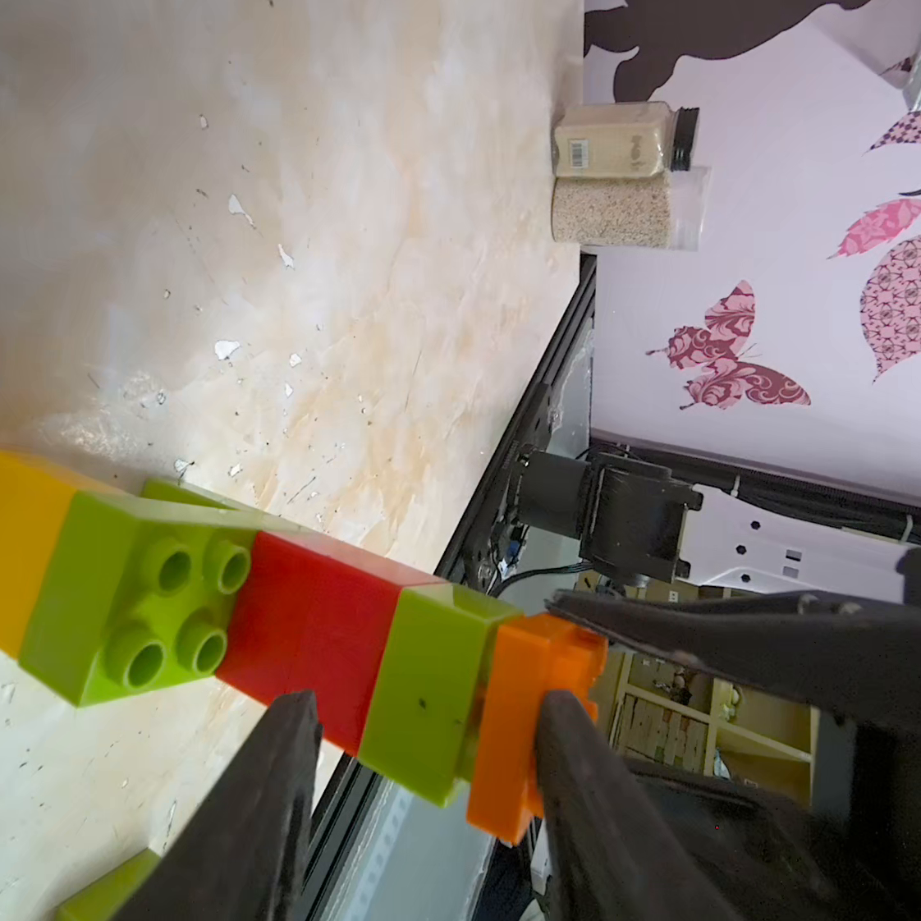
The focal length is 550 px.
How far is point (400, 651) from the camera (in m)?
0.108
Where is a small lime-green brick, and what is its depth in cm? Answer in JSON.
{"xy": [92, 898], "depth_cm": 16.7}
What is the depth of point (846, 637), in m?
0.105
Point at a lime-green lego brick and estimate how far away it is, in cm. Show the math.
Location: (420, 730)
Opposite edges: (379, 672), (478, 705)
Span in pixels = sqrt((478 - 379)**2 + (705 - 672)**2) = 104 px
Physical span ~ 2.0 cm
Depth = focal length * physical span / span in pixels = 550 * 2.0 / 104 = 10.6 cm
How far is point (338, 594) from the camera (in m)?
0.116
